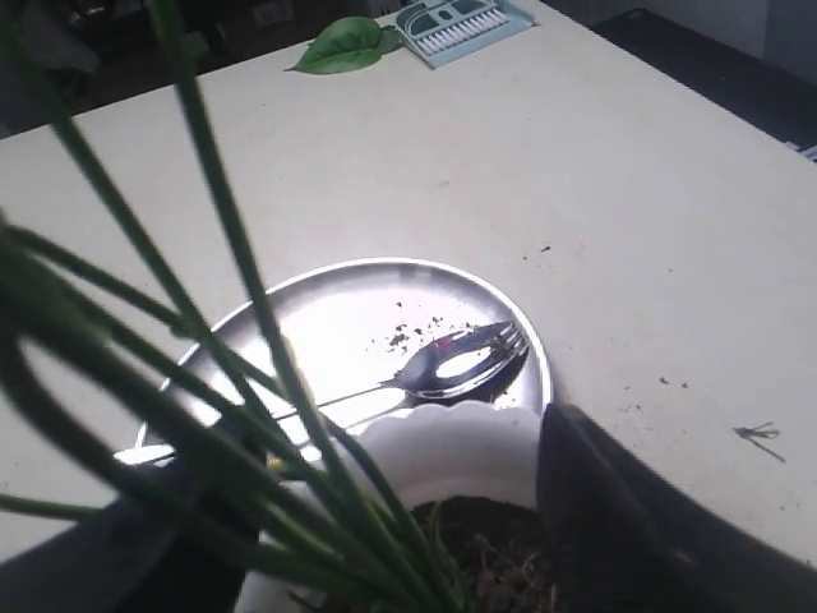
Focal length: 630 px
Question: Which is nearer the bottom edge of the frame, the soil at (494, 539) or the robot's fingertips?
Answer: the soil at (494, 539)

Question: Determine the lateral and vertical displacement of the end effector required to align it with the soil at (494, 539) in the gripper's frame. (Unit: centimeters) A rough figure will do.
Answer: 3 cm to the right; 6 cm down

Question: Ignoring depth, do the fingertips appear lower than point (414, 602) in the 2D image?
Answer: no

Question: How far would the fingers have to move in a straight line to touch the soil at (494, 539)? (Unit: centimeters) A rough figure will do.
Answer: 8 cm

